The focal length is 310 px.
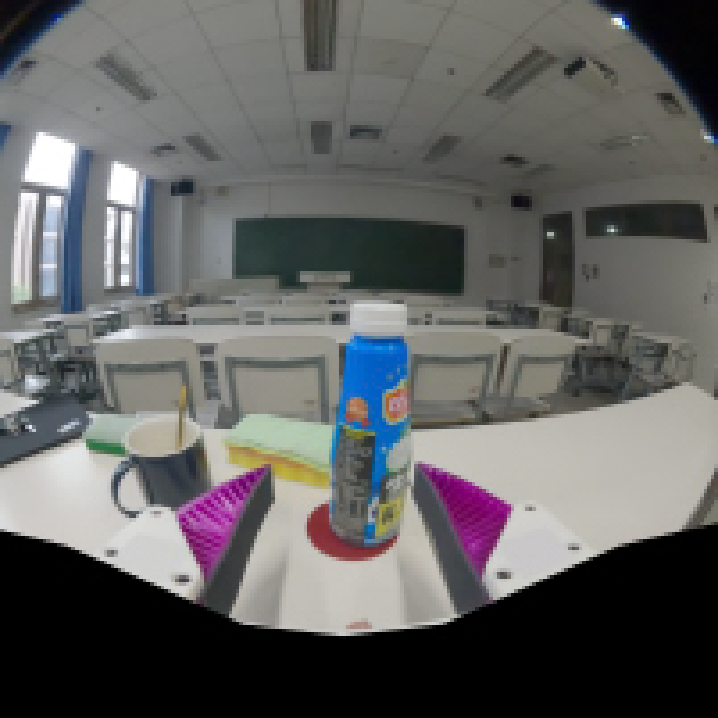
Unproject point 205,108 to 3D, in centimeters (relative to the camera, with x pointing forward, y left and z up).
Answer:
(233.1, 170.9, 285.6)

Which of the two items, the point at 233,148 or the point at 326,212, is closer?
the point at 233,148

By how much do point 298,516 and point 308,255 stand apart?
19.341ft

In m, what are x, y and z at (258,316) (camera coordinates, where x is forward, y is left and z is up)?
(2.140, 0.711, 0.305)

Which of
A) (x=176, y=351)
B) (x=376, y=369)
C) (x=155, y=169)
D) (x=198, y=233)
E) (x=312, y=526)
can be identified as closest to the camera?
(x=376, y=369)

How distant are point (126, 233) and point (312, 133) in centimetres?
348.8

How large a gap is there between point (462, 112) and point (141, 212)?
5310 millimetres

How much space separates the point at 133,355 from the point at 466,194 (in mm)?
7117

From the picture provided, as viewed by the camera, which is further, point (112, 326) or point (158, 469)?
point (112, 326)

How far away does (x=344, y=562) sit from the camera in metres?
0.272

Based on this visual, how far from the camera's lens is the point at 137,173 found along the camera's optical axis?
142.32 inches

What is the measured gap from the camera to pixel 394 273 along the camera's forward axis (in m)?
6.107

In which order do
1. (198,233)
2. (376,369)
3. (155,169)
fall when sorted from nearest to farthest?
(376,369) < (155,169) < (198,233)

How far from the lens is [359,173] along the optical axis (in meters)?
5.420

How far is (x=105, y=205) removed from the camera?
9.682 feet

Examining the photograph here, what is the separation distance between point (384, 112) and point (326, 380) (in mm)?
3599

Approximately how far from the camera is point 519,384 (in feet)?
4.786

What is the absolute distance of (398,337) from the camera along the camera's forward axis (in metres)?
0.224

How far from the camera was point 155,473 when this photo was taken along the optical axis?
0.226 metres

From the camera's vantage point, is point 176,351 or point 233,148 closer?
point 176,351

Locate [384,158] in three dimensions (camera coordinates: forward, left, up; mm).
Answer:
(4658, -480, 3488)

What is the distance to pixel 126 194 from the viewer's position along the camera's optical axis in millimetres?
3530

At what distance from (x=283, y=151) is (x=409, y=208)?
289.8 centimetres
